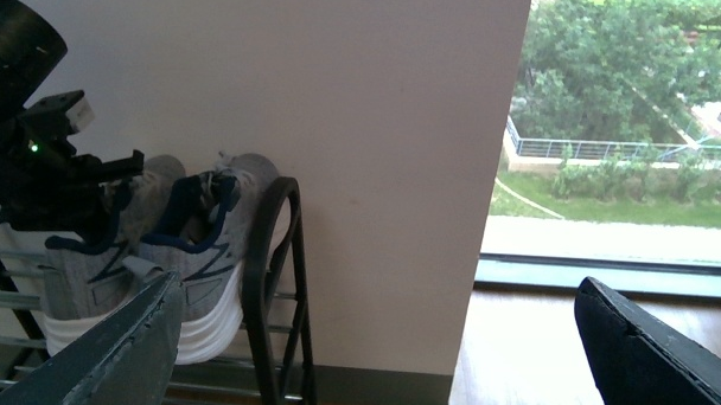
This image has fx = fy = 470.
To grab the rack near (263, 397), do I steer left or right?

left

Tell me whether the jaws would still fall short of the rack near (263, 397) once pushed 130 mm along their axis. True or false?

true

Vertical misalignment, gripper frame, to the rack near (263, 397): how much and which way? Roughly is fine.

322 mm down

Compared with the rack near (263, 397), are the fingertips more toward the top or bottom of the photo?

top

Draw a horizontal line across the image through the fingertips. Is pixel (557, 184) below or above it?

above

